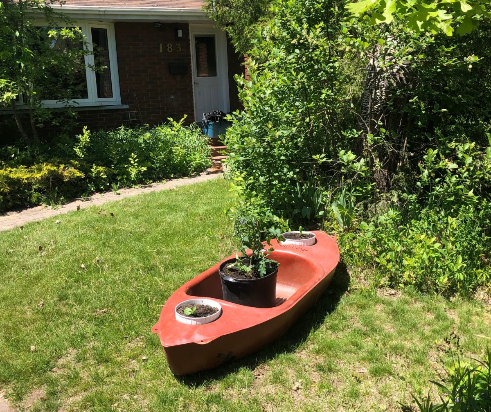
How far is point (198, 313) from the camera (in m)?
3.017
